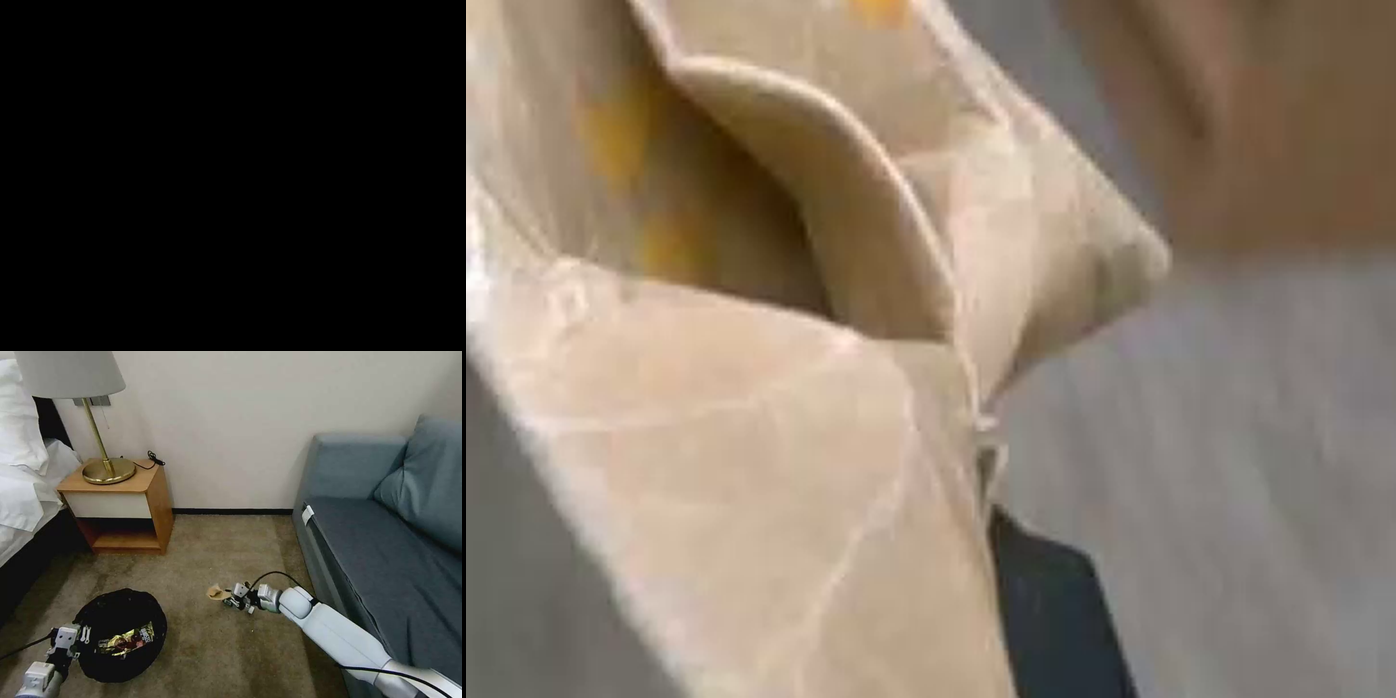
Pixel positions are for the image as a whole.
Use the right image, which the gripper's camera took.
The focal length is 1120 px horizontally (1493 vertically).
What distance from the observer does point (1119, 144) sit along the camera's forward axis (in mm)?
692

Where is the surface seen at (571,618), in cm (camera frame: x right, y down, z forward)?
(-13.6, 7.6, 40.0)

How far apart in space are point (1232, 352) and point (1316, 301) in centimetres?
8.1

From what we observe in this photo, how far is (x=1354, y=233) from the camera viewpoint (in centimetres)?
69.2

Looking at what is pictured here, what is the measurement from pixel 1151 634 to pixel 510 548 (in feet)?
0.90

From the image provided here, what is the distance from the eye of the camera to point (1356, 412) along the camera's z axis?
2.079 feet

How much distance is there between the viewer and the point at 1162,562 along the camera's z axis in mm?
522

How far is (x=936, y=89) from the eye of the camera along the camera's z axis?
5.31 inches

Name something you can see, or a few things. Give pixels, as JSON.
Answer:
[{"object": "paper", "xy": [793, 454]}]

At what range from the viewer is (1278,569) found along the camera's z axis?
0.55 meters

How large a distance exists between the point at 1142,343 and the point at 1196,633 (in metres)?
0.14

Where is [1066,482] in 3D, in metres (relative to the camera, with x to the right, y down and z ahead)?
(0.062, 0.048, 0.531)

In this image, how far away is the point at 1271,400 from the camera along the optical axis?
0.62 metres

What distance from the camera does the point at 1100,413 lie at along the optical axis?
0.57m
